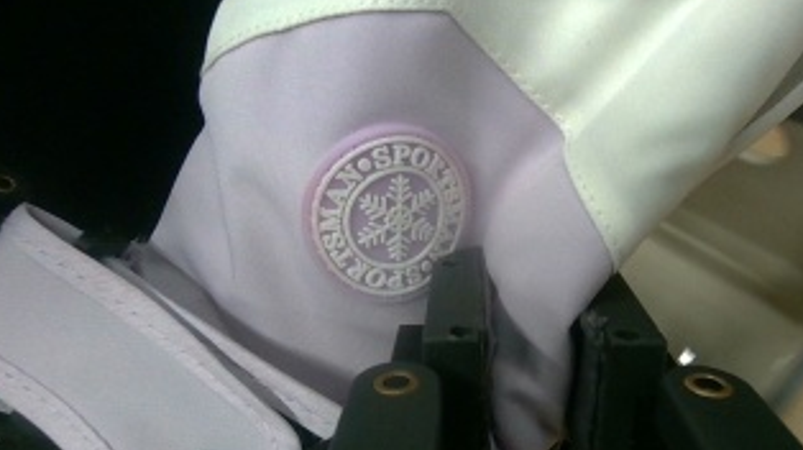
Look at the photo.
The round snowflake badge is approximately 27 mm in width.
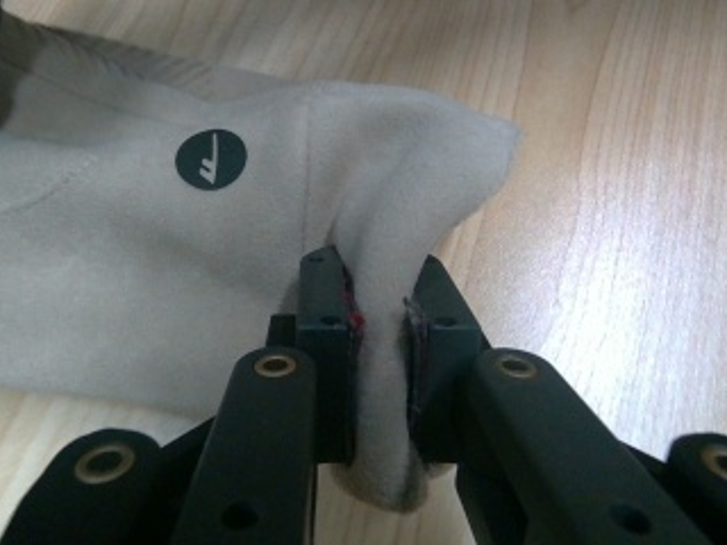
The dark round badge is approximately 19 mm in width.
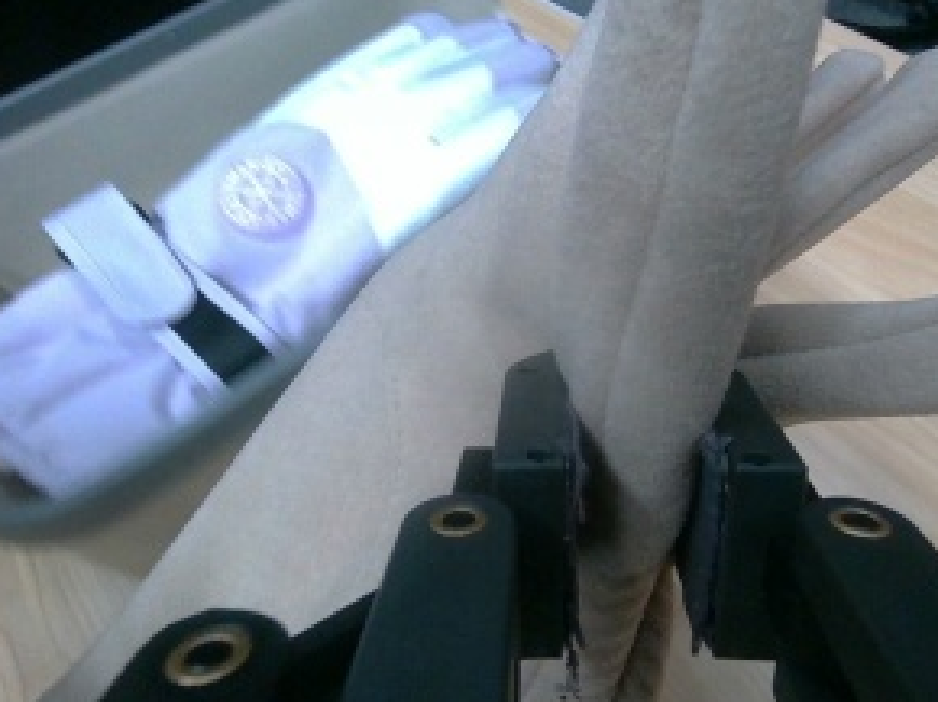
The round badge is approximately 28 mm in width.
